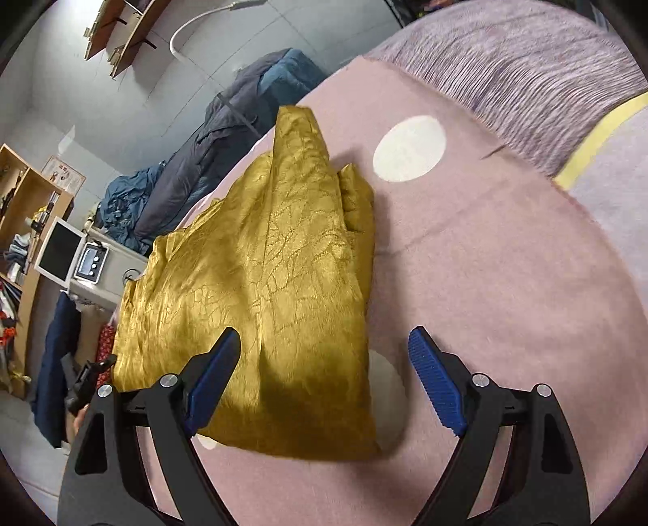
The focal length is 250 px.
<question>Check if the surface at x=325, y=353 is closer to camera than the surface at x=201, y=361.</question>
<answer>No.</answer>
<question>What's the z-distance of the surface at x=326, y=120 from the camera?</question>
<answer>The distance between the lens and the surface at x=326, y=120 is 263mm.</answer>
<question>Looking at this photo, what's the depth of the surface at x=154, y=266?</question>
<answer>The surface at x=154, y=266 appears at a camera distance of 274mm.</answer>
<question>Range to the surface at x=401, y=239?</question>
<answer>The depth of the surface at x=401, y=239 is 146mm.</answer>
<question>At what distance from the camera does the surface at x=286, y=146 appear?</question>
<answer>The estimated depth of the surface at x=286, y=146 from the camera is 162mm.</answer>
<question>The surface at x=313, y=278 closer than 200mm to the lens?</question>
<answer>Yes.</answer>
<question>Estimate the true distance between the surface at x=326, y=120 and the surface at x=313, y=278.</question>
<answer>The straight-line distance between the surface at x=326, y=120 and the surface at x=313, y=278 is 231mm.</answer>
